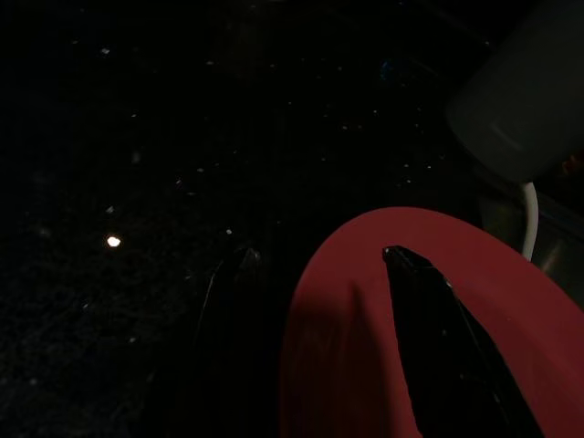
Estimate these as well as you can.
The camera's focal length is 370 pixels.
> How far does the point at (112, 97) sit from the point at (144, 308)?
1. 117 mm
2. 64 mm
1
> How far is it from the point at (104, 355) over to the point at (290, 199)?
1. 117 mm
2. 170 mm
1
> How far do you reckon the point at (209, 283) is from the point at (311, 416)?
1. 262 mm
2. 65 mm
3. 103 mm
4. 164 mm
2
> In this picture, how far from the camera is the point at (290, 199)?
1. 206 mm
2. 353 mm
1
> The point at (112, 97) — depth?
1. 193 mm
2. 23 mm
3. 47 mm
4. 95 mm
1
